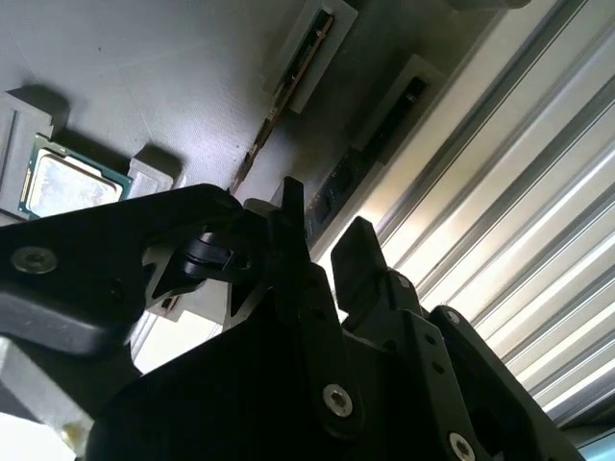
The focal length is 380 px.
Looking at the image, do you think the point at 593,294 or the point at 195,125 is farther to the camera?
the point at 593,294

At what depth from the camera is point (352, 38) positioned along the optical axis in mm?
139

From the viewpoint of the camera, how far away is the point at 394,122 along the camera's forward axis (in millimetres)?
130

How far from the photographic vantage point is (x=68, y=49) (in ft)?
0.44

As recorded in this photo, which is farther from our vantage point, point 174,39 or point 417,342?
point 174,39

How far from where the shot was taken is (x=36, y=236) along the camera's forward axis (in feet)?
0.24

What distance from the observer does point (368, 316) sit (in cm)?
11.3

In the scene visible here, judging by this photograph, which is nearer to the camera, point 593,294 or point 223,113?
point 223,113

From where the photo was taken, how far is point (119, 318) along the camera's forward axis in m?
0.07

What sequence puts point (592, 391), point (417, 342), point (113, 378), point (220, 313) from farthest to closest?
point (592, 391)
point (220, 313)
point (417, 342)
point (113, 378)

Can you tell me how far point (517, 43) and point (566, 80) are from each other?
27mm

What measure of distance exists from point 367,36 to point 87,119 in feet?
0.37

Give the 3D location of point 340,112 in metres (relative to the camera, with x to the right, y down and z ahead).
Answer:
(0.014, -0.047, 0.152)

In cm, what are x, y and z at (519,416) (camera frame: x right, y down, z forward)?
(4.7, 4.1, 8.3)

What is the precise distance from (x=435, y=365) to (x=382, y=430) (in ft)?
0.07

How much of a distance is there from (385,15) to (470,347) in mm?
114

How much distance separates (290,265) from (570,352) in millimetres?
219

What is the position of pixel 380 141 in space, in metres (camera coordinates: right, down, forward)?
(0.026, -0.031, 0.133)

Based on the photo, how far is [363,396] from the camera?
0.238 feet

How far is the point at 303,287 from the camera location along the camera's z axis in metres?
0.09

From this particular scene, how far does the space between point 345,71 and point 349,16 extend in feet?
0.10

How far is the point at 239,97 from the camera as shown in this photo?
0.14m

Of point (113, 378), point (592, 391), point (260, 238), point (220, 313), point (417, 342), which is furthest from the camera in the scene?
point (592, 391)
